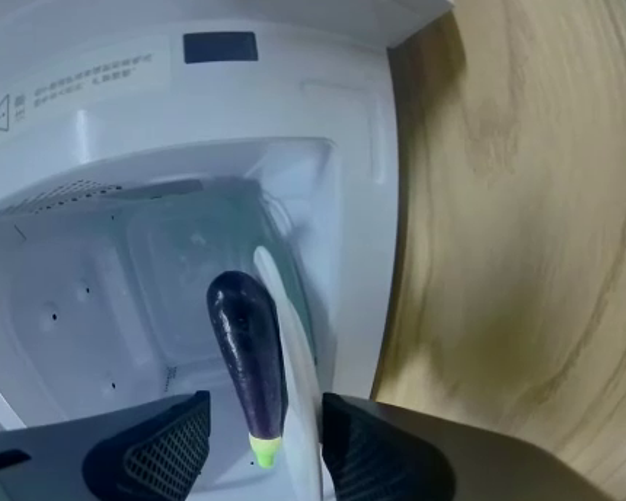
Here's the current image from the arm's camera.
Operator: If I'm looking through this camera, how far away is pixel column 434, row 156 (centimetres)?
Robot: 9.9 cm
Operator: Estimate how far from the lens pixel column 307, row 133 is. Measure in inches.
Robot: 2.9 in
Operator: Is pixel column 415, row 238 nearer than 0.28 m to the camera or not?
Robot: yes
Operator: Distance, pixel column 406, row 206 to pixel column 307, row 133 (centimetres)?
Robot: 7.1 cm
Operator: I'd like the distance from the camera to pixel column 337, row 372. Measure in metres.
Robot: 0.111 m
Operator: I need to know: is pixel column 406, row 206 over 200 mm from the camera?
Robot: no
